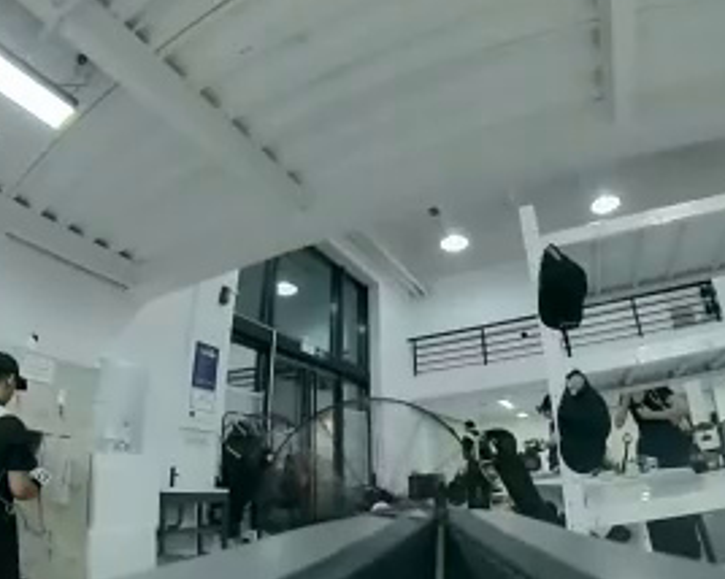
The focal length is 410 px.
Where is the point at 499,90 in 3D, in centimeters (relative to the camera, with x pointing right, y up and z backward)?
(65.8, 102.0, -187.9)

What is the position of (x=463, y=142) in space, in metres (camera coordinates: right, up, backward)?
(0.557, 0.850, -2.212)

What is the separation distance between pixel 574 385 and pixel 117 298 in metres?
3.622

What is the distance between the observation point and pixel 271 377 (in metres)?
5.174

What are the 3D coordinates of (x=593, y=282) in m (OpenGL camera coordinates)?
(0.947, 0.038, -1.505)

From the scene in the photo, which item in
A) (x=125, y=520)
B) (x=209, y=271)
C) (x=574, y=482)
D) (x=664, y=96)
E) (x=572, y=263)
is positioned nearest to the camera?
(x=574, y=482)

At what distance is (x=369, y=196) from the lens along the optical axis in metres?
2.449

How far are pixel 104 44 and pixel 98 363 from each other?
217.6cm

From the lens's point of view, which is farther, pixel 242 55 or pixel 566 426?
pixel 242 55

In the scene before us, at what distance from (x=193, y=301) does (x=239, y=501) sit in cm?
202.1

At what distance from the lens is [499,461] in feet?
6.771

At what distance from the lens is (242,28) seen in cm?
163.3

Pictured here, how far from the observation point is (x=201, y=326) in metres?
4.130

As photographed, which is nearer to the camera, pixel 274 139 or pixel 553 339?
pixel 553 339

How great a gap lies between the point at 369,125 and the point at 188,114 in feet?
3.007

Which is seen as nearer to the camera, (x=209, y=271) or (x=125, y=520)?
(x=125, y=520)

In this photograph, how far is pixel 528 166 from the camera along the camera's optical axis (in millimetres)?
2028

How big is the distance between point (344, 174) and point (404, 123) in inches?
21.26

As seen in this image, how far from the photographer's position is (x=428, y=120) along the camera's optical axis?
6.882 ft

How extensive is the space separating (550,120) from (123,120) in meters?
2.318

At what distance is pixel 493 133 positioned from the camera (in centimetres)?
213.2

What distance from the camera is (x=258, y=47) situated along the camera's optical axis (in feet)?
5.655

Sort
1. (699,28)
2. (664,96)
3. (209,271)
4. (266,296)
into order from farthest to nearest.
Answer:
(266,296) → (209,271) → (664,96) → (699,28)
